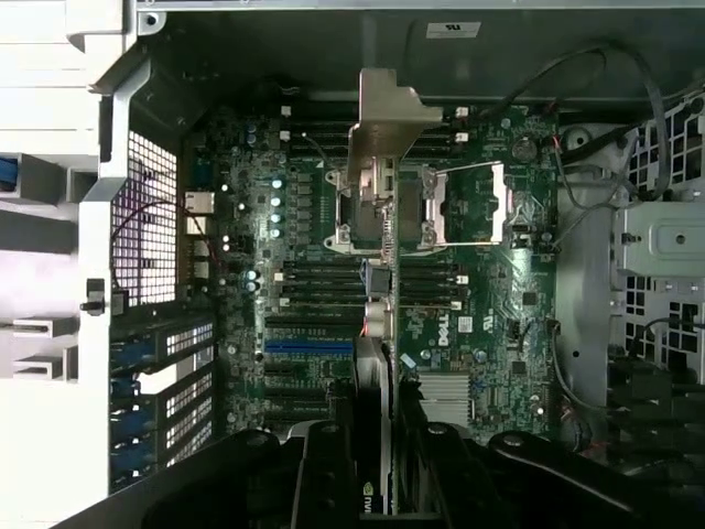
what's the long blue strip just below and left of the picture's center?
a blue expansion slot
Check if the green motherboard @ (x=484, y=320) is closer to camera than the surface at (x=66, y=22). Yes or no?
no
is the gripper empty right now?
No, it's holding a circuit card with a metal bracket.
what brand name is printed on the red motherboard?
board is green, it says DELL
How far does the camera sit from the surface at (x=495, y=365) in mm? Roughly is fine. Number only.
362
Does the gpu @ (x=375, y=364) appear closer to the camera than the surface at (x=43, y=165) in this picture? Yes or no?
yes
